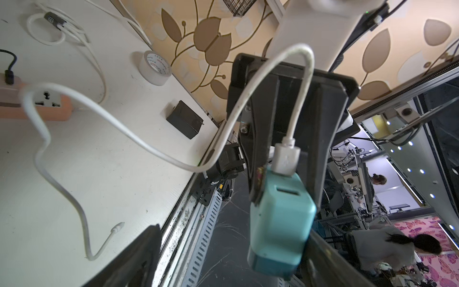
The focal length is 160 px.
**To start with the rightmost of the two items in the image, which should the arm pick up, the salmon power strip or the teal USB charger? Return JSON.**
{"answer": "the teal USB charger"}

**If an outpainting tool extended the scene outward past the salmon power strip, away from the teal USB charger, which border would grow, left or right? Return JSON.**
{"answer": "left"}

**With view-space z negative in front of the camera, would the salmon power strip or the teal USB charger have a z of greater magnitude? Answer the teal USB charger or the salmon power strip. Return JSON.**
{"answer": "the salmon power strip"}

